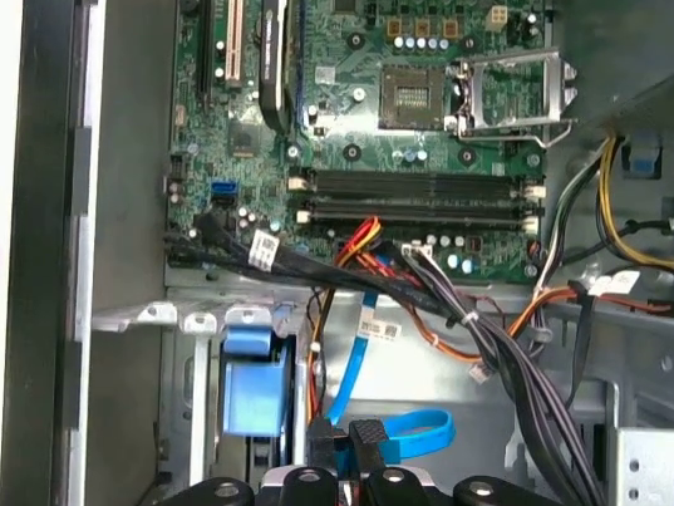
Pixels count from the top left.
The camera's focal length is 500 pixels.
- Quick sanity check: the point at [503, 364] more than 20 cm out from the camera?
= Yes
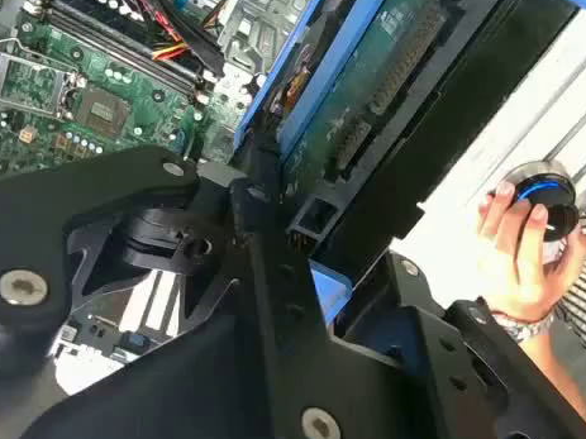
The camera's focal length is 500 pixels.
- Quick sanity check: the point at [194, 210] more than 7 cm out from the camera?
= Yes
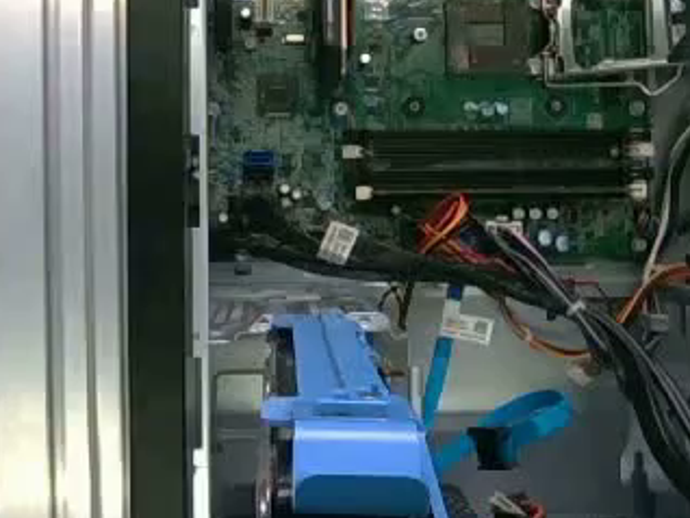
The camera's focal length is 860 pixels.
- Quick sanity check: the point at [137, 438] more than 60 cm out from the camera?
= No
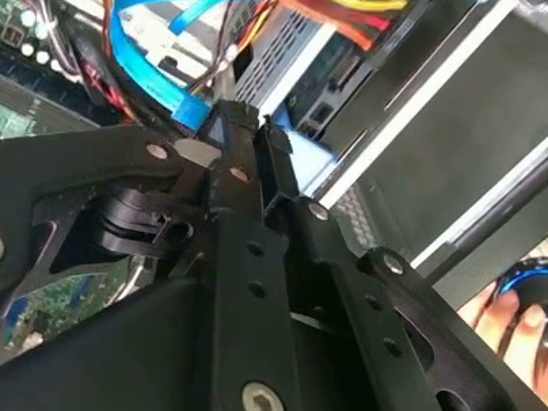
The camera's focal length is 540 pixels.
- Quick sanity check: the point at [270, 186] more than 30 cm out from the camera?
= No
